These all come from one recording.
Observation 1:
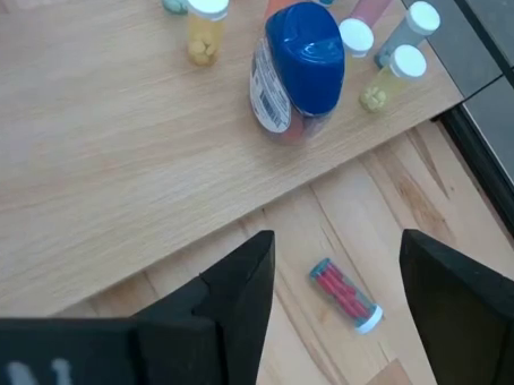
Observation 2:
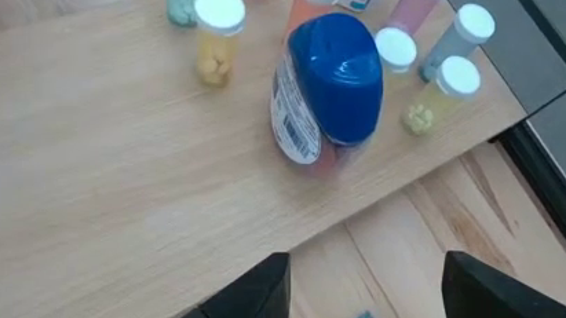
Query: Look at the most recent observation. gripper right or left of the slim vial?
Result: Left
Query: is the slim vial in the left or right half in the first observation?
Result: Right
